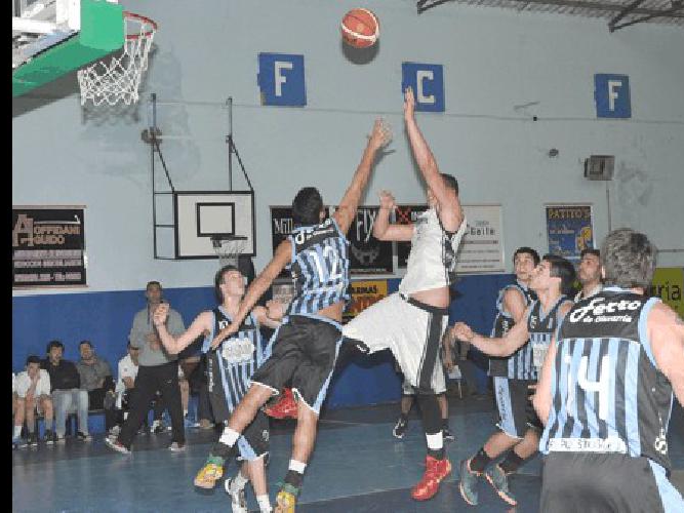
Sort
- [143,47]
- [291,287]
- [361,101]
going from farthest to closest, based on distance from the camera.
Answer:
1. [361,101]
2. [143,47]
3. [291,287]

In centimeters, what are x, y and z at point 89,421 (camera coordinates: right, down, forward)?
(-324, 211, 1371)

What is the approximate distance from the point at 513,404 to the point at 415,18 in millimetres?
9951

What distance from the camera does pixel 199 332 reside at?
7520mm

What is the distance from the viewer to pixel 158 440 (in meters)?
12.8

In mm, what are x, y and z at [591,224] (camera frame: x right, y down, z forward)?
(4235, -549, 17865)

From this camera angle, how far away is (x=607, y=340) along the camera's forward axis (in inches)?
158

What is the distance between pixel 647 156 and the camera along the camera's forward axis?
18544 mm

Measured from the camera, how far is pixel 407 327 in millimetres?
7574

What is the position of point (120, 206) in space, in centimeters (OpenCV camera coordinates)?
(-300, -67, 1445)

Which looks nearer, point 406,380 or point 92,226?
point 406,380

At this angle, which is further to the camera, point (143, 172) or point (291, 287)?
point (143, 172)

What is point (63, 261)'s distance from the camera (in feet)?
46.2

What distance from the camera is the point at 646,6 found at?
59.0 feet

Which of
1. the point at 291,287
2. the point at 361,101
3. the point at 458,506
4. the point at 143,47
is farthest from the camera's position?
the point at 361,101

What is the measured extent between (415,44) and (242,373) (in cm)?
988

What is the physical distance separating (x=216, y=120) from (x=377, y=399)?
4.75 meters

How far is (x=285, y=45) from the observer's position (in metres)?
15.5

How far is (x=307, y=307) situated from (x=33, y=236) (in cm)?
772

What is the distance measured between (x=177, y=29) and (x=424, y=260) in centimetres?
828

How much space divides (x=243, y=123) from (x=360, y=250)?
256 centimetres

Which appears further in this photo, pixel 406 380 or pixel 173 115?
pixel 173 115

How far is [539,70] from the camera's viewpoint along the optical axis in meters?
17.6
